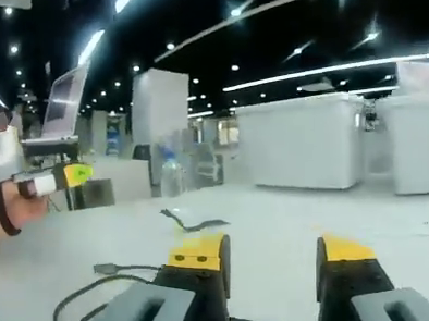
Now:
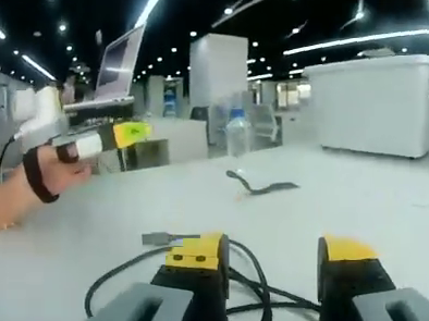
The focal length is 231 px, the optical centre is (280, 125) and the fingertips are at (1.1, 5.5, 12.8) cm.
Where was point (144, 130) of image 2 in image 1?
[89, 172]
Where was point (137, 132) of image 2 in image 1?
[84, 173]
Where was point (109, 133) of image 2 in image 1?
[61, 174]
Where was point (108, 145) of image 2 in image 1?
[60, 184]
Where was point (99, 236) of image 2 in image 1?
[55, 267]
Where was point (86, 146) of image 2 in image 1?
[43, 184]
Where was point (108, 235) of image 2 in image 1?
[62, 266]
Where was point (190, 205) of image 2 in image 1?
[132, 240]
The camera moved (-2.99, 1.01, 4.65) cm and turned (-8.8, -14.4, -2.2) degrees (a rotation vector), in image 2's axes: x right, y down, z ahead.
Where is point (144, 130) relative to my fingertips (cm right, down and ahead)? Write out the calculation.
Same point in image 1: (89, 172)
Lens distortion: too large to triangulate
Depth ≈ 23.8 cm
Right of the camera ≈ -16.0 cm
Down from the camera ≈ 0.5 cm
Offset = (right, down, depth) − fingertips = (-16.0, 0.5, 23.8) − (1.1, 5.5, 12.8) = (-17.1, -5.0, 11.0) cm
Between the fingers? no
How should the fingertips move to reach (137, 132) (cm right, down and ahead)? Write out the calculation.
Same point in image 1: (84, 173)
Lens distortion: too large to triangulate
Depth ≈ 23.2 cm
Right of the camera ≈ -16.6 cm
Down from the camera ≈ 0.7 cm
Offset = (right, down, depth) − fingertips = (-16.6, 0.7, 23.2) − (1.1, 5.5, 12.8) = (-17.7, -4.8, 10.4) cm
Between the fingers? no
